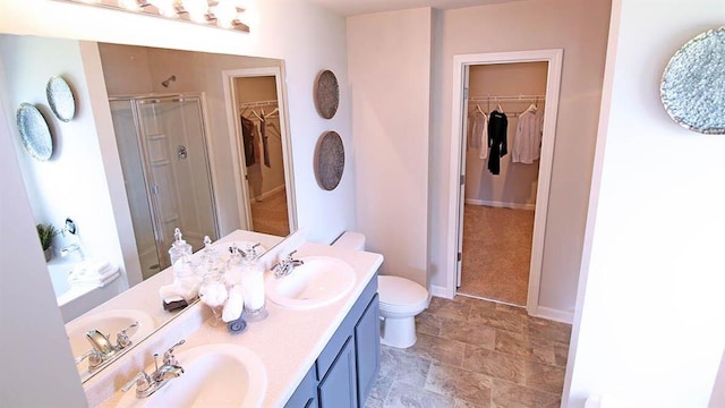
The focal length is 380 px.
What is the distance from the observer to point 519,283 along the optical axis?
350 cm

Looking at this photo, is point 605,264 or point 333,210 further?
point 333,210

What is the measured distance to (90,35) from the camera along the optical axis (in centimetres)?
120

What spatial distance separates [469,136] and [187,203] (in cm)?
442

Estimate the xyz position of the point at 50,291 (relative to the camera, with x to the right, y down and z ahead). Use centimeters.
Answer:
(-47, 13, 57)

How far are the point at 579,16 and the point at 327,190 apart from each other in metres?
2.00

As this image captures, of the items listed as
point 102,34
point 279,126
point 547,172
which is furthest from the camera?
point 547,172

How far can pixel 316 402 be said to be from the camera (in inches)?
58.7

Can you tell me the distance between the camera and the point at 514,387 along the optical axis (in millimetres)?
2324

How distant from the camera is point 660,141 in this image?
53.2 inches

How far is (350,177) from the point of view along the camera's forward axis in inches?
123

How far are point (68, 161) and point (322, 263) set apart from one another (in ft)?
4.25

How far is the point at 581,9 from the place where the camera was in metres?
2.38

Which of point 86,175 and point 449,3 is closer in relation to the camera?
point 86,175

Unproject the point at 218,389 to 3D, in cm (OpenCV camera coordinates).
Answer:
(-50, 65, 131)

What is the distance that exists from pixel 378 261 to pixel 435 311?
1273 mm

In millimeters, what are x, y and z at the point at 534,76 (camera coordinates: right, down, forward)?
(2203, -1636, 4828)

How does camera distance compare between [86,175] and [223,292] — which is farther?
[223,292]

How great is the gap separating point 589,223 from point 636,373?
69 centimetres

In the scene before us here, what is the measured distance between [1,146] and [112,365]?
0.98 meters

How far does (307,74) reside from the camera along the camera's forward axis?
2.40 m

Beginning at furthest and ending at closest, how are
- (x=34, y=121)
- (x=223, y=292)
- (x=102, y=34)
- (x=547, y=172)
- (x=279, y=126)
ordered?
(x=547, y=172)
(x=279, y=126)
(x=223, y=292)
(x=102, y=34)
(x=34, y=121)

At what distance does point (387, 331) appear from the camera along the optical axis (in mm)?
2725
